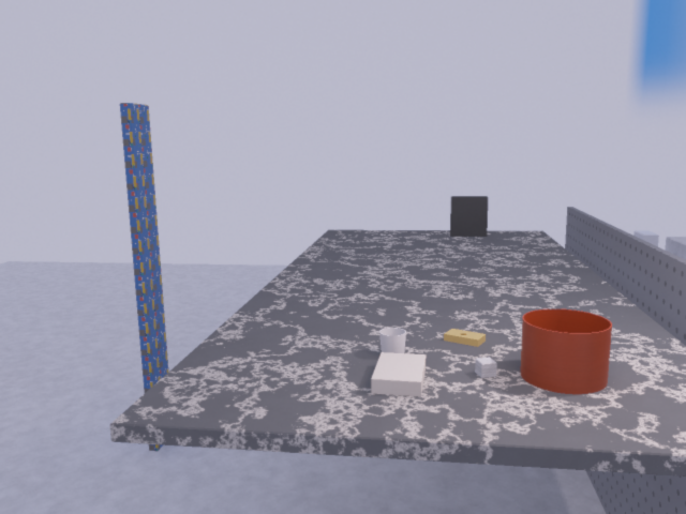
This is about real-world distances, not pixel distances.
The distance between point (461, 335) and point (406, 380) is 27.9 centimetres.
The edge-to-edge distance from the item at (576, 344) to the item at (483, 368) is 4.2 centimetres.
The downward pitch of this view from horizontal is 11 deg.
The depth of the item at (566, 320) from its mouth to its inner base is 9.6 centimetres.
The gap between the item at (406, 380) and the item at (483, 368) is 8.4 centimetres.
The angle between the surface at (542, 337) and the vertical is 0 deg.
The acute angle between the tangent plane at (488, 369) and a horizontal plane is 89 deg.
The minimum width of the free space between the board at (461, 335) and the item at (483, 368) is 12.5 centimetres.
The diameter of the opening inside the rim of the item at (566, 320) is 13.4 centimetres.
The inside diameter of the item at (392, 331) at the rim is 4.6 centimetres.
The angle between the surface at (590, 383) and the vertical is 1 deg.
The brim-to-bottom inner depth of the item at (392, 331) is 4.5 centimetres.
